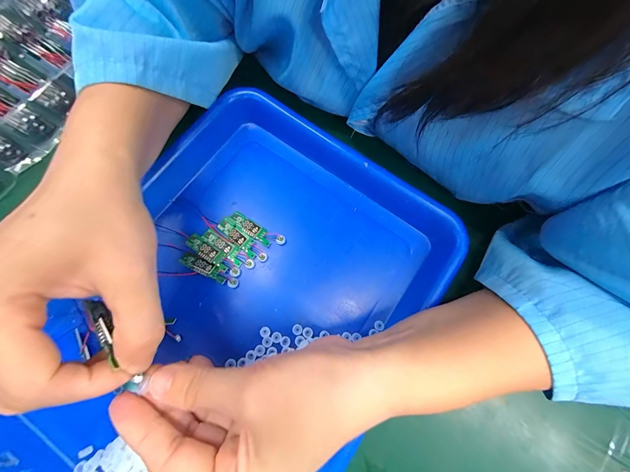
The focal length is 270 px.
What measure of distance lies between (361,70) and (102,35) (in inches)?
6.41

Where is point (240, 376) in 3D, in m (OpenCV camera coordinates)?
(-0.034, 0.064, 0.123)

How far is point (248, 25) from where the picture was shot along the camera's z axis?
21.0cm

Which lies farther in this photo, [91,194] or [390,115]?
[390,115]

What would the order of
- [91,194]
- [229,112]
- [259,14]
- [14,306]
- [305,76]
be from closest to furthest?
[14,306], [91,194], [259,14], [305,76], [229,112]

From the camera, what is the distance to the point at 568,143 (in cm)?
14.1

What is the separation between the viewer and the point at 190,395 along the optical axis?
124mm

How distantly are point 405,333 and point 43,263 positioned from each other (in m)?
0.173

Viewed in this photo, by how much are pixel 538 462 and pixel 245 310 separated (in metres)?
0.252

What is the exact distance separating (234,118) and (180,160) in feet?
0.204

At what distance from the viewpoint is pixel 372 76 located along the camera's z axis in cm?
19.2

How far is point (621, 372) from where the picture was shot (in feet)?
0.453

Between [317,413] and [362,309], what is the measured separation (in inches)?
4.64

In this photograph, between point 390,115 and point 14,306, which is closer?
point 14,306

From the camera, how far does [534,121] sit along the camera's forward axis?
140 mm

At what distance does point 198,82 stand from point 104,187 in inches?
4.93

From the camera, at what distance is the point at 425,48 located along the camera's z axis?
15.8 cm

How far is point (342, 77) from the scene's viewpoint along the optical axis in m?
0.211

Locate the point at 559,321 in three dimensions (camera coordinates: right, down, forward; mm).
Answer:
(135, 47, 148)

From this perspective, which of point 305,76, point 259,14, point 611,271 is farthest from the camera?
point 305,76

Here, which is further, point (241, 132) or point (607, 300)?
point (241, 132)

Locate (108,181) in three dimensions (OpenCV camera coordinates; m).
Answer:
(-0.102, -0.027, 0.132)

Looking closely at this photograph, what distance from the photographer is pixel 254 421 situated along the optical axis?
0.110m
